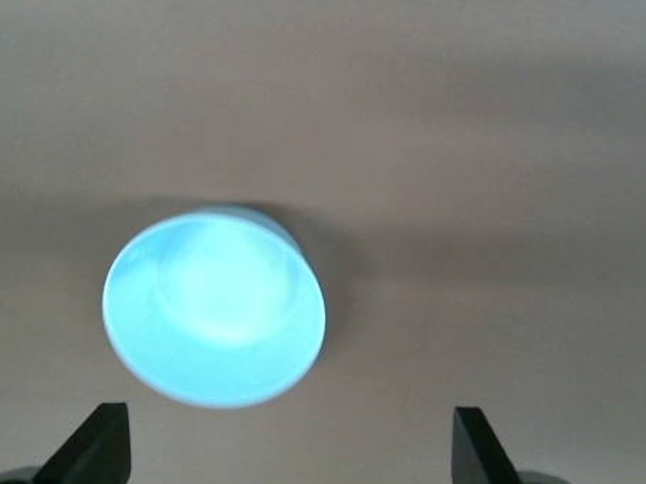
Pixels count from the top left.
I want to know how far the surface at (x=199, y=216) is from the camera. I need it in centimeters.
27.6 cm

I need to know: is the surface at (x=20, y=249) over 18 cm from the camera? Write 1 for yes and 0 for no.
1

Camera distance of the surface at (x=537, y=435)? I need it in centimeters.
38.8 cm

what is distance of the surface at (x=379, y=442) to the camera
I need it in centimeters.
39.3 cm

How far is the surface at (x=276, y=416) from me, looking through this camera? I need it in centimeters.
38.6 cm

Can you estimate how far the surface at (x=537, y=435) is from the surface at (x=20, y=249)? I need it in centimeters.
36.3 cm

